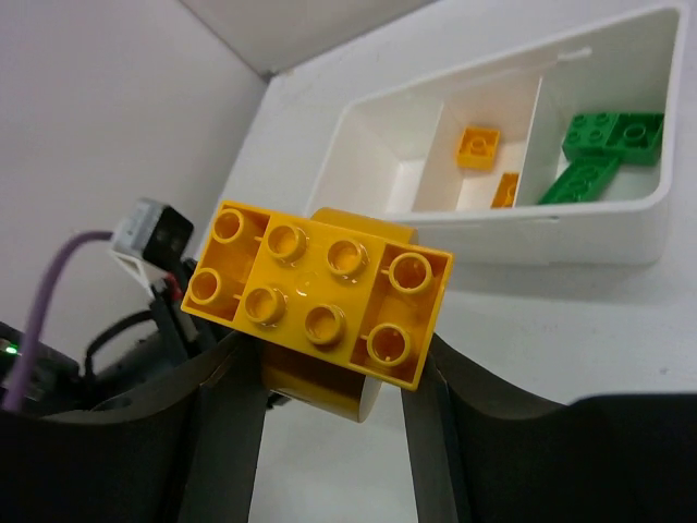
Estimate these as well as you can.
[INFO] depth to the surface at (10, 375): 8.5 inches
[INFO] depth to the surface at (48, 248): 25.3 inches
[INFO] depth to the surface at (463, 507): 2.7 inches
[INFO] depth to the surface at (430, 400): 3.4 inches
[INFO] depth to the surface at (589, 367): 11.1 inches
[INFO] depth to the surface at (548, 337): 12.1 inches
